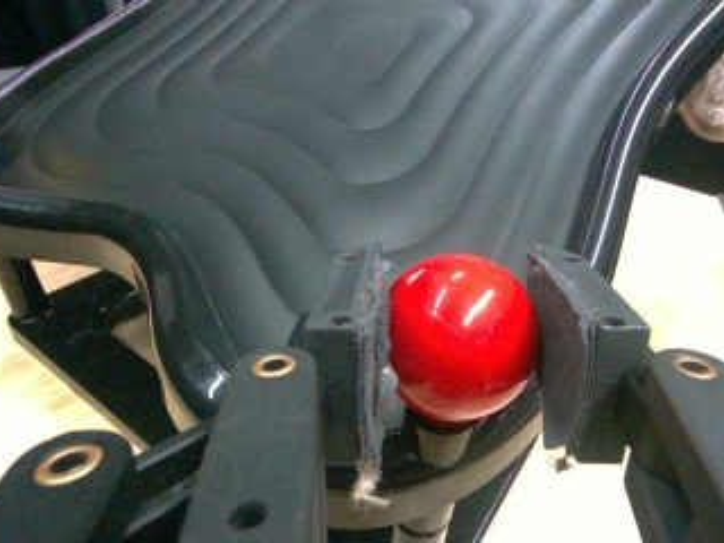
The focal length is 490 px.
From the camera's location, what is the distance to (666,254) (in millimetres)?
387

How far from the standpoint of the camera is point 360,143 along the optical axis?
0.210 metres

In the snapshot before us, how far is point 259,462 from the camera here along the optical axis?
5.8 cm

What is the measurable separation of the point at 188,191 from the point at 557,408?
0.170 metres

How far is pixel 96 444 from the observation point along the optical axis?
6.4cm

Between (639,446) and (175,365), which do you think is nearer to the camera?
(639,446)

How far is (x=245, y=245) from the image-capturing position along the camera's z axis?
0.605 feet

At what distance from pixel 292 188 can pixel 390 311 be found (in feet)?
0.376

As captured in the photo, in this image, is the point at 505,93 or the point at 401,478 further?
the point at 505,93

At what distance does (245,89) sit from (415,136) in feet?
0.296

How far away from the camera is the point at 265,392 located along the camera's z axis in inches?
2.74

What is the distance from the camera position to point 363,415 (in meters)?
0.078

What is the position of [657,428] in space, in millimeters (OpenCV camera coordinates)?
(40, 21, 62)

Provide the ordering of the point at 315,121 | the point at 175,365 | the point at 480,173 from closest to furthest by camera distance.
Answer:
the point at 175,365
the point at 480,173
the point at 315,121

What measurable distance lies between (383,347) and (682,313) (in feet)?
1.054

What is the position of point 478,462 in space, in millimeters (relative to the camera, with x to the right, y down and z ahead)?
(26, 42, 106)

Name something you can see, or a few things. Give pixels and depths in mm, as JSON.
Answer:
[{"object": "red knob", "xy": [462, 333], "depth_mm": 88}]

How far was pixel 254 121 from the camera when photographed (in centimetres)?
22.8
